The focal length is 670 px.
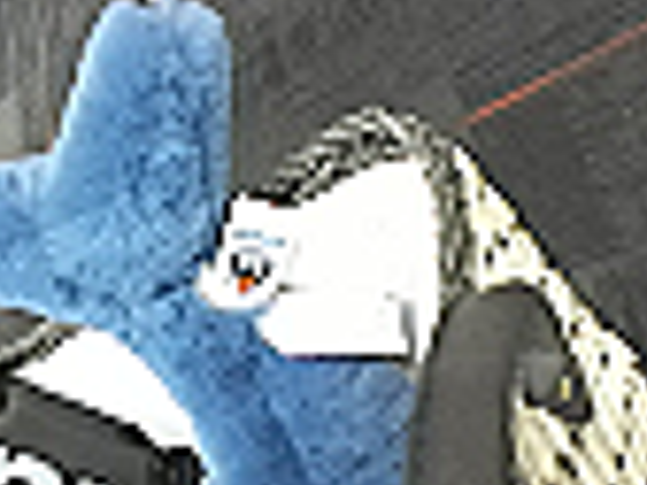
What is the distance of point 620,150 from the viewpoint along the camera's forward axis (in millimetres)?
753

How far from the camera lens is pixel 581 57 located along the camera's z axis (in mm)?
803

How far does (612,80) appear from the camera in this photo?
0.78m

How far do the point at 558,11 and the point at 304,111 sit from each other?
0.39 metres

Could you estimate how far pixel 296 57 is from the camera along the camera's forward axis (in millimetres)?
1080

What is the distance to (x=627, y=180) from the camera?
740 mm

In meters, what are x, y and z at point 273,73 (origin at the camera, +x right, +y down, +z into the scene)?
(-0.081, -0.271, 1.103)

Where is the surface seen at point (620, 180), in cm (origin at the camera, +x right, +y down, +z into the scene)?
(32.4, -6.6, 74.4)

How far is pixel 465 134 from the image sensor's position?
867 millimetres

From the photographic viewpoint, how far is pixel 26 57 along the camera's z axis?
1605 millimetres

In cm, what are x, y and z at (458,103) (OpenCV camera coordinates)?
(17.4, -17.8, 88.6)

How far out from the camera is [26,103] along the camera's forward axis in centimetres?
155.6

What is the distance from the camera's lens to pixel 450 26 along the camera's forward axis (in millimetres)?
920

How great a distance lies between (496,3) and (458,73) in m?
0.10
